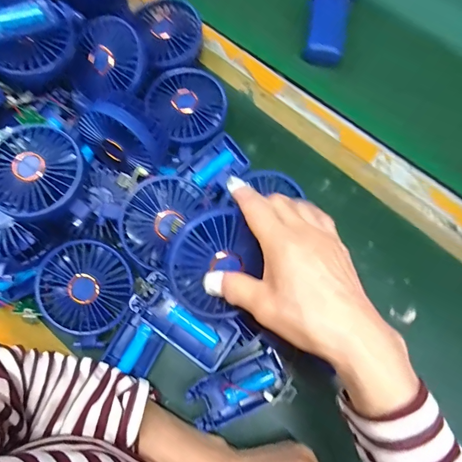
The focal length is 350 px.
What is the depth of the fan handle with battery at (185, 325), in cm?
31.1
